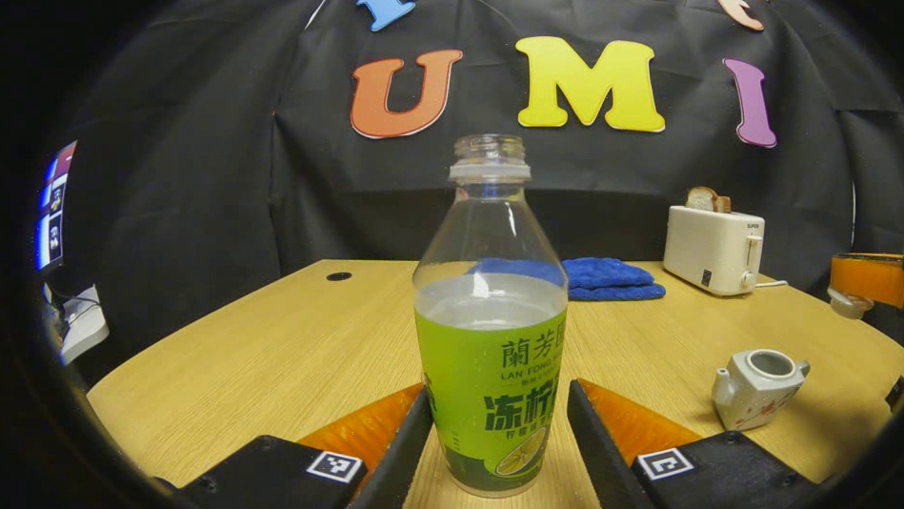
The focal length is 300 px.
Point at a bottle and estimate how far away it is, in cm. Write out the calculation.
Pixel: (487, 275)
Edge pixels: (415, 320), (565, 311)
Size in pixels = √((565 − 415)² + (320 − 311)²) = 150 px
Real size ≈ 5.6 cm
Depth = focal length × real size / size in pixels = 300 × 5.6 / 150 = 11.2 cm
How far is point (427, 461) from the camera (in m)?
0.15
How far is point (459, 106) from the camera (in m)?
0.58
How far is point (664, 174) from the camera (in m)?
0.57
